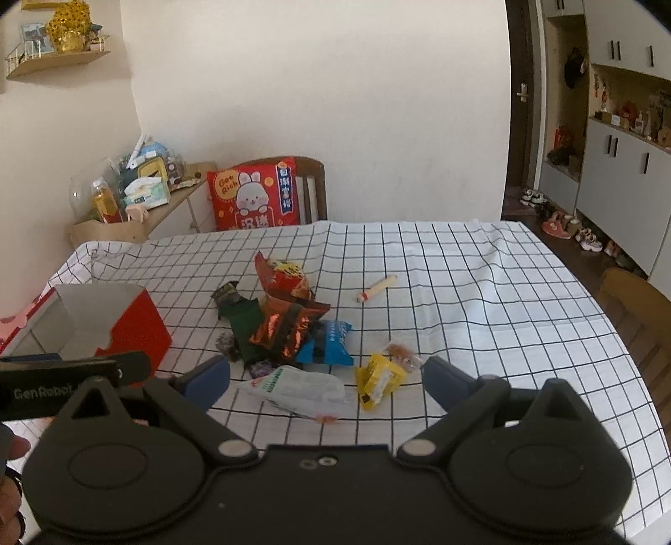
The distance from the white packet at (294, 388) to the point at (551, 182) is 303 centimetres.
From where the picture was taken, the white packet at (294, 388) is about 30 centimetres away.
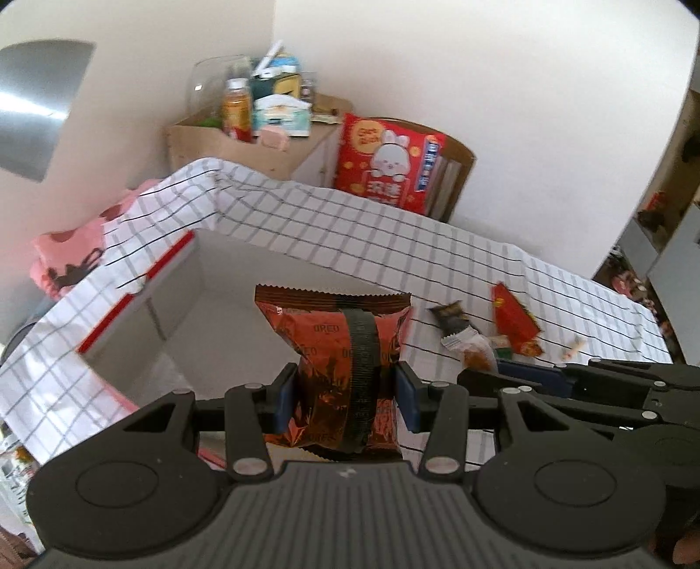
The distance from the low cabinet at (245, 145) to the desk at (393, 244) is 39 centimetres.
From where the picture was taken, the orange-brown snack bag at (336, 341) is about 14 centimetres away.
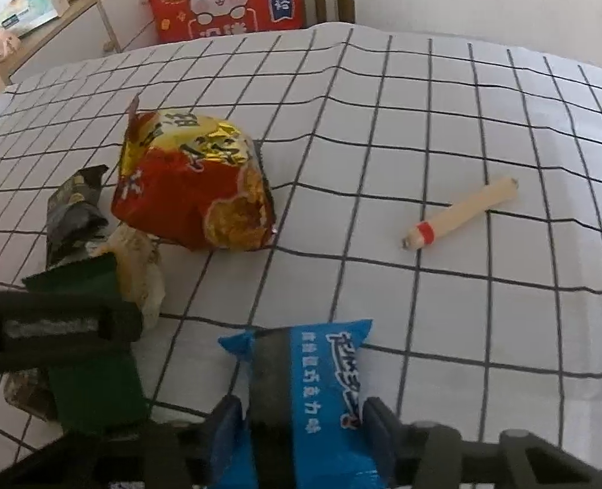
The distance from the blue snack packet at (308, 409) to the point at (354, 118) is 22 centimetres.
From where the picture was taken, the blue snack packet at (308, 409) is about 12 centimetres away.
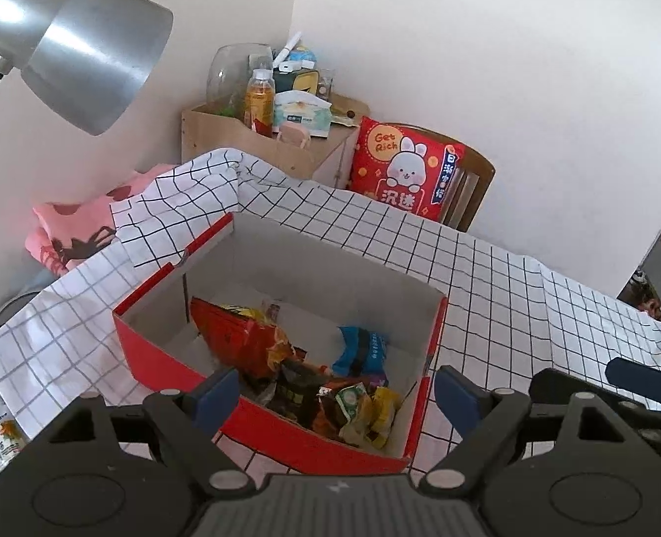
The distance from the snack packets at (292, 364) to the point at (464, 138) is 112 centimetres.
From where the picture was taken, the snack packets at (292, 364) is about 33 centimetres away.
